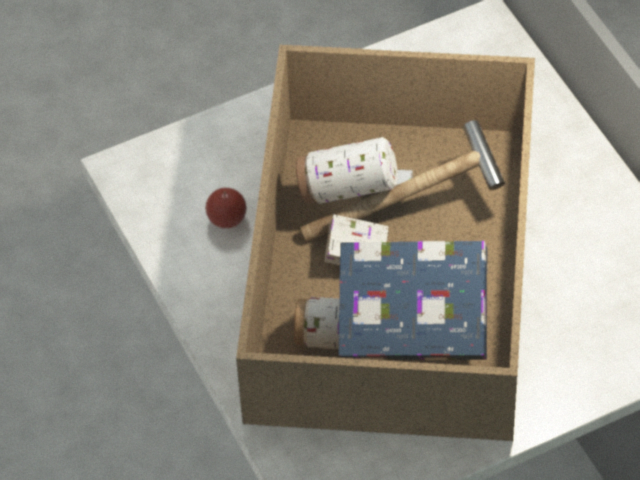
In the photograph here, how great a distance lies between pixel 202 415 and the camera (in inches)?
187.86

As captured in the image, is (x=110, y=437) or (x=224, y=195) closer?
(x=224, y=195)

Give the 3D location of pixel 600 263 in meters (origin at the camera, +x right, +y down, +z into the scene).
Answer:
(0.432, 0.036, 3.826)

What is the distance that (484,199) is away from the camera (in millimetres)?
3906

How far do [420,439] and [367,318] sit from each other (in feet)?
0.64

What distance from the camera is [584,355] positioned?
146.56 inches

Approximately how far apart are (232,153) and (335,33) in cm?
142.6

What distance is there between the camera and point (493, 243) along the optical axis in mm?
3852

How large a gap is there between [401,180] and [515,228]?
0.634 feet

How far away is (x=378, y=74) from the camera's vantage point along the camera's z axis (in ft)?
12.83

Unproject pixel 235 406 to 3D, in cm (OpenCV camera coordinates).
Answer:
(-12.5, 24.7, 368.5)

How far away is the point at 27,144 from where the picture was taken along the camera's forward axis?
5198 mm

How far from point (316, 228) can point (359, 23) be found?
5.257 feet

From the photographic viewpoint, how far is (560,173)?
3937 mm

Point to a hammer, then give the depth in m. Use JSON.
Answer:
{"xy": [422, 182], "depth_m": 3.828}

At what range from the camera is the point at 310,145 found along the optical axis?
156.83 inches

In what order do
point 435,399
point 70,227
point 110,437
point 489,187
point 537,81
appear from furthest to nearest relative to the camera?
point 70,227 → point 110,437 → point 537,81 → point 489,187 → point 435,399

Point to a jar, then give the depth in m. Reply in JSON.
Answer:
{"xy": [347, 171], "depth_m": 3.783}

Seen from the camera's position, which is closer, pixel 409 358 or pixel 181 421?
pixel 409 358
